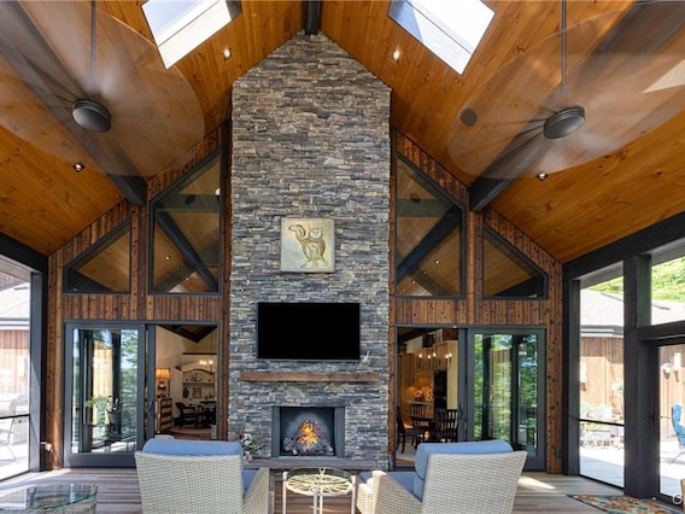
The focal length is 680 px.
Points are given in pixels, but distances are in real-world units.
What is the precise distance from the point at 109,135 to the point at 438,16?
4.22m

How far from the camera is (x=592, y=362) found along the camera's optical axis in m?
9.00

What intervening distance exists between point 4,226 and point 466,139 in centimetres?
569

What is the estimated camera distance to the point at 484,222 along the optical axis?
9.81 meters

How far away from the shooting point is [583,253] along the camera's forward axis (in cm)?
906

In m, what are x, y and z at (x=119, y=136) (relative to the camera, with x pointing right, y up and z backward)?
(-1.40, 0.75, -4.22)

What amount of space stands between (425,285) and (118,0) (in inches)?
220

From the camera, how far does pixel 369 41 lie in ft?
27.5

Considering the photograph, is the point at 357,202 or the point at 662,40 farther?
the point at 357,202

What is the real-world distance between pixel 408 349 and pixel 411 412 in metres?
1.32

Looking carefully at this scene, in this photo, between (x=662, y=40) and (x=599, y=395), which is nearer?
(x=662, y=40)

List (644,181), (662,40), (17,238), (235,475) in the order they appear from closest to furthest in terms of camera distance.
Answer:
(662,40) → (235,475) → (644,181) → (17,238)

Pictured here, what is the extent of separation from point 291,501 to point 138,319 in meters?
3.72

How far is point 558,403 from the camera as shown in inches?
376

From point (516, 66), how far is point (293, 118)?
5.52 metres

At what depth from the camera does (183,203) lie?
972 cm

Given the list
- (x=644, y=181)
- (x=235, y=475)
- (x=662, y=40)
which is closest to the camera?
(x=662, y=40)

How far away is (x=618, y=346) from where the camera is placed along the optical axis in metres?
8.34

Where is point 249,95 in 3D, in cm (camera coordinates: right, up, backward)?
(-127, 218, -914)

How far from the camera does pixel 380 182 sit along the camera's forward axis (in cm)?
913

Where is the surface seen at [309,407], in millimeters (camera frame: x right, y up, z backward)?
(-439, -1986, -8925)

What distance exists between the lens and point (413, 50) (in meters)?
7.77

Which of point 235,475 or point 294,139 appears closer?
point 235,475
